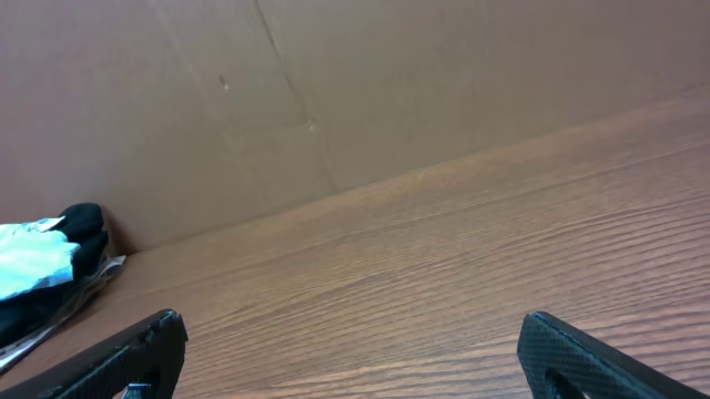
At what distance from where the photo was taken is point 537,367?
87mm

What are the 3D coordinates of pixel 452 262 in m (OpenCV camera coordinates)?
(0.108, 0.069, 0.386)

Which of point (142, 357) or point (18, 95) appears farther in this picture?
point (18, 95)

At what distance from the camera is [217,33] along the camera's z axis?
1.757 ft

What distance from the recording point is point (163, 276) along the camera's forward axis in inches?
23.48

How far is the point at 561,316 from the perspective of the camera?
0.284 meters

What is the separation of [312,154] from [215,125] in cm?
16.8

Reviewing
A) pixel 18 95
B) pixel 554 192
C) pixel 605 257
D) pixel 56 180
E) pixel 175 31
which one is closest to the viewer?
pixel 605 257

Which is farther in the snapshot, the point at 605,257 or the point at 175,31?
the point at 175,31

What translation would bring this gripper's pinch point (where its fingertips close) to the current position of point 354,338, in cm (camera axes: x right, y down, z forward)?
(0.3, 9.7, 24.3)

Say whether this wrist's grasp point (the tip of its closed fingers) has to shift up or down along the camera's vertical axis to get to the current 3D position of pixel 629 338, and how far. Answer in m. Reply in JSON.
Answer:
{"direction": "down", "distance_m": 0.064}

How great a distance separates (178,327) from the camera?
0.093m

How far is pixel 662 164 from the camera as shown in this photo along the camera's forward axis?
0.405 metres

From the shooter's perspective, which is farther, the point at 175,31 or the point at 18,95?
the point at 18,95

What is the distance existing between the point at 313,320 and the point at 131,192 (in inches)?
19.38

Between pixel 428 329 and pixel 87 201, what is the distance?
2.270 ft

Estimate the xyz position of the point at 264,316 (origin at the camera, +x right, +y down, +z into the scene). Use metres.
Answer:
(-0.100, 0.136, 0.413)

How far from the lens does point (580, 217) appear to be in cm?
37.5

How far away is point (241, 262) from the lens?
0.550m

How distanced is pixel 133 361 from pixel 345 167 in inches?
22.08

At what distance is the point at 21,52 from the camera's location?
0.556m

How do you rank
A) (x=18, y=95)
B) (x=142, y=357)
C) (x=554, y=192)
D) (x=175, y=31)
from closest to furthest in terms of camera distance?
(x=142, y=357) < (x=554, y=192) < (x=175, y=31) < (x=18, y=95)

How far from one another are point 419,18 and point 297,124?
0.806 ft

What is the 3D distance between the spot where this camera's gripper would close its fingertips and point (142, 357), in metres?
0.048

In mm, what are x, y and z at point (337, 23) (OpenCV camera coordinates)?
(-20, -255, 524)

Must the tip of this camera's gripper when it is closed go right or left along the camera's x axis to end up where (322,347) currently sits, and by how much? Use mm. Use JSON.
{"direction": "left", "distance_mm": 28}

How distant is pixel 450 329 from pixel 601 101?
476 mm
